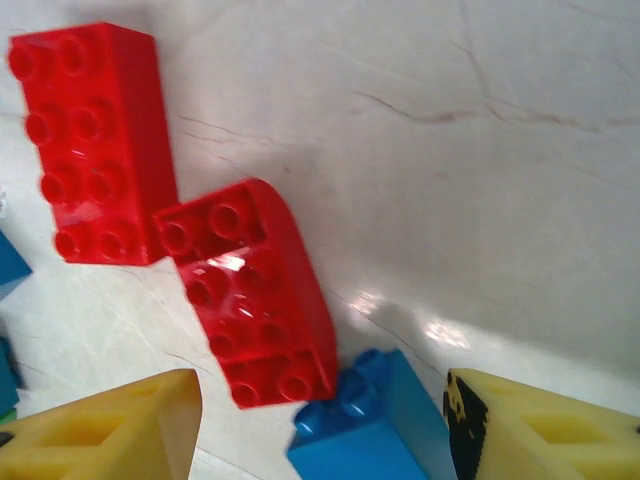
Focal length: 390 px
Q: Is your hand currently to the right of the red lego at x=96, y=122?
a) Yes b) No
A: a
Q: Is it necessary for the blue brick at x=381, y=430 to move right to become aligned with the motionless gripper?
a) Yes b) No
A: b
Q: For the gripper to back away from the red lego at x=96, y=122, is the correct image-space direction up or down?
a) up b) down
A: b
